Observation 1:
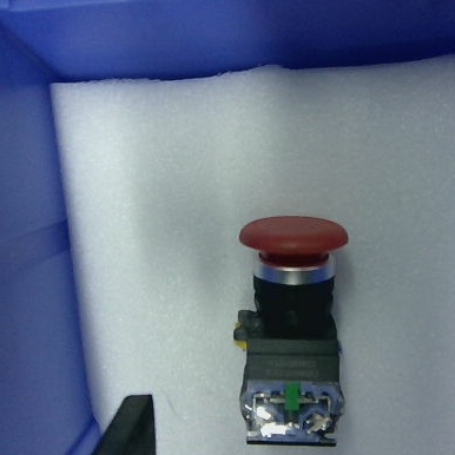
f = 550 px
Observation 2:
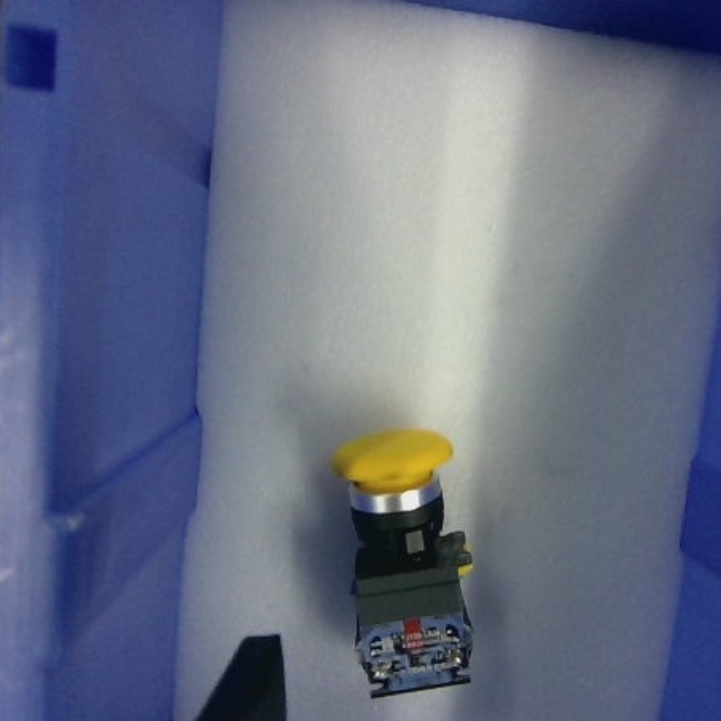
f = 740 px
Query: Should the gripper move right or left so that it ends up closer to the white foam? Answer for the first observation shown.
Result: right
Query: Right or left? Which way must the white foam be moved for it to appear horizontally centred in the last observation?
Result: left
